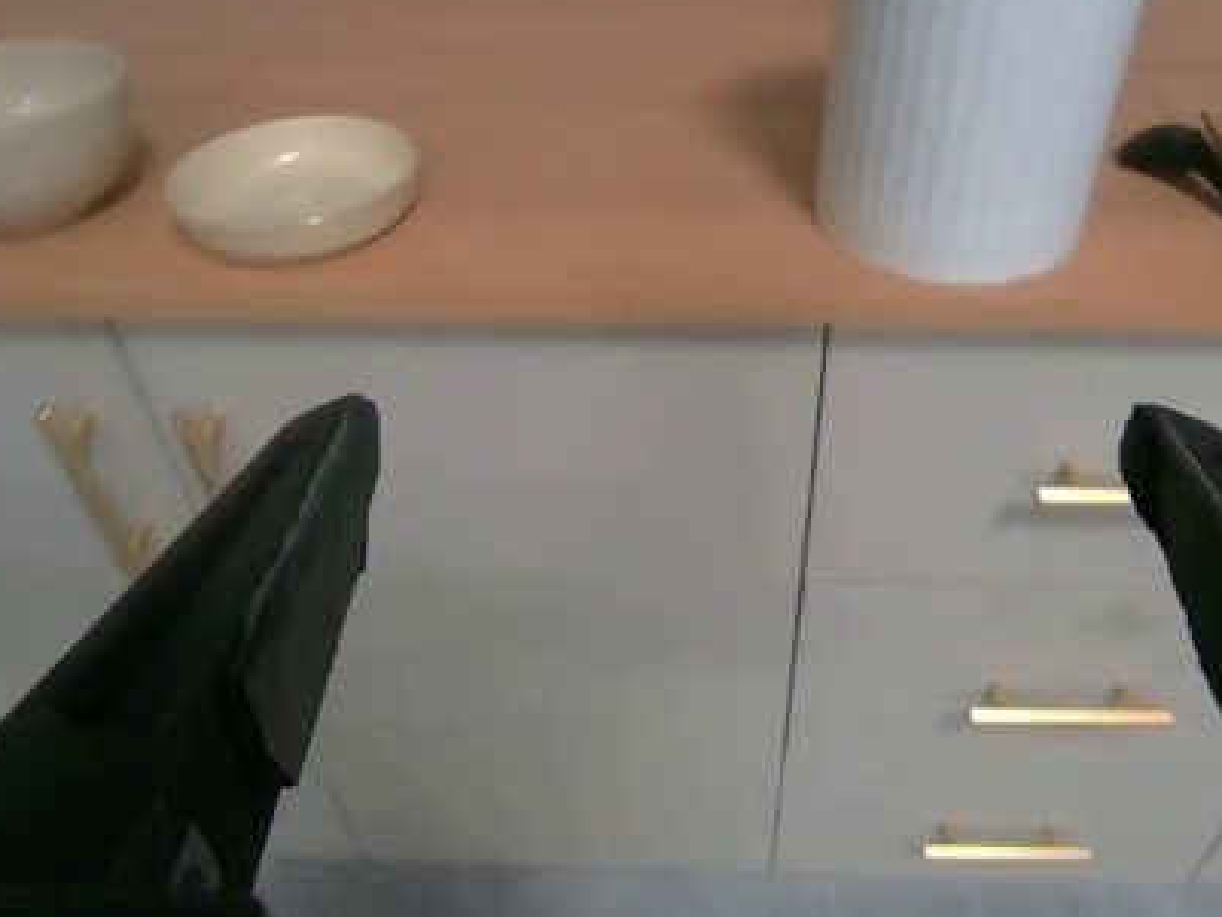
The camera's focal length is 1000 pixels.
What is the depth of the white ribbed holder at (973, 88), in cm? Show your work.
True span ≈ 12.8 cm
Edges: (830, 75), (1115, 102)
Span in the image = √((1115 - 830)² + (102 - 75)²) = 286 px
Distance = focal length · true span / span in the image = 1000 · 12.8 / 286 = 44.8 cm
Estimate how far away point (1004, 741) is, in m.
0.77
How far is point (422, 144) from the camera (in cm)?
60.0
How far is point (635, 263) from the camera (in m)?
0.49
